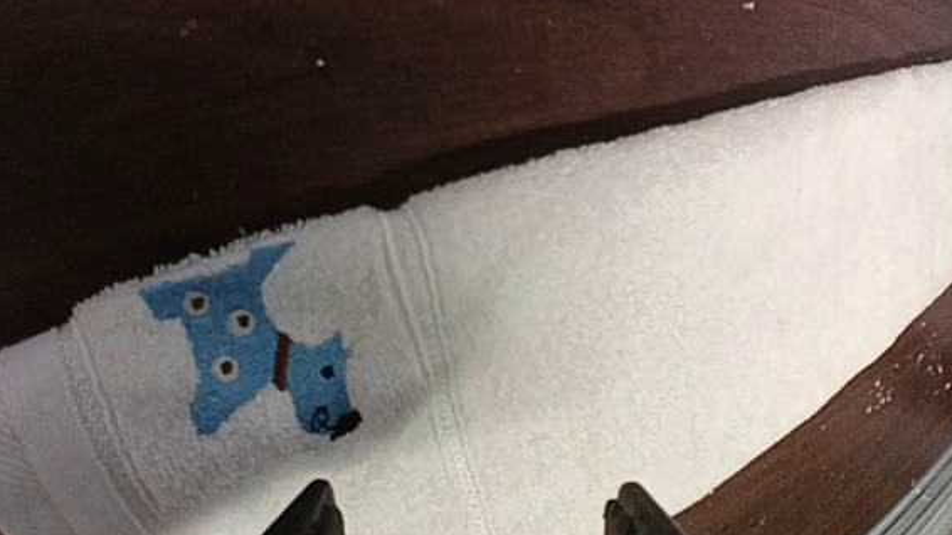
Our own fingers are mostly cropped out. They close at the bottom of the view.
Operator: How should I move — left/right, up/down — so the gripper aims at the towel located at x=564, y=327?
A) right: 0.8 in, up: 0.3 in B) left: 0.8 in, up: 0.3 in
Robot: A
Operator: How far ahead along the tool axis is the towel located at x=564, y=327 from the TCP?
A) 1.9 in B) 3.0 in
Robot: A
